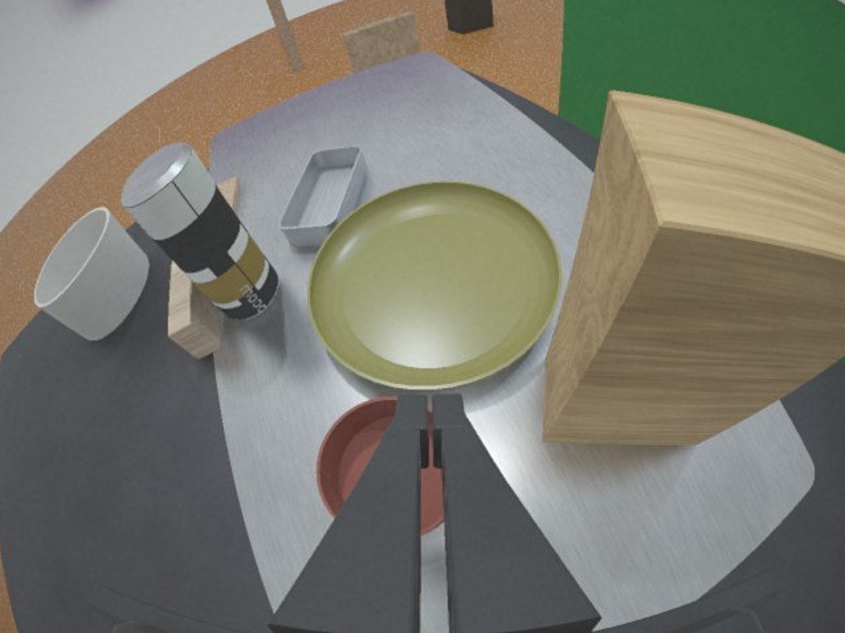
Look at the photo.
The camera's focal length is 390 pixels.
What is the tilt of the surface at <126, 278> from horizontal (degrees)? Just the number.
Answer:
88
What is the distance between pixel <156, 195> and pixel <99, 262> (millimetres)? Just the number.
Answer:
180
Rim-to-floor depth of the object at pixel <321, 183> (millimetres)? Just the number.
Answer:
20
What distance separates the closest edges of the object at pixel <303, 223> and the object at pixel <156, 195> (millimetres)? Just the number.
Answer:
26
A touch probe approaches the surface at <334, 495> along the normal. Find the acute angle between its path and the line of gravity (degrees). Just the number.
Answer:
87
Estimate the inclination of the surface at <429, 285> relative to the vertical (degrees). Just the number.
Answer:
90
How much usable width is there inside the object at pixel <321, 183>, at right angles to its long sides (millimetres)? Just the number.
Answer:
49
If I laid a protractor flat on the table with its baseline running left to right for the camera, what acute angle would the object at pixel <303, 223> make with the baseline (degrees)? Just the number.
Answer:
83
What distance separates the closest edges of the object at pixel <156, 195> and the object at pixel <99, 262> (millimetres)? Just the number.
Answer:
121
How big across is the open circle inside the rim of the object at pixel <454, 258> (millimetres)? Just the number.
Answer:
164
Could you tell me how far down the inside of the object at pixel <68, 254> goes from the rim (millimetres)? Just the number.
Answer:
67
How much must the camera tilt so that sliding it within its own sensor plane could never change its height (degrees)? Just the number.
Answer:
32
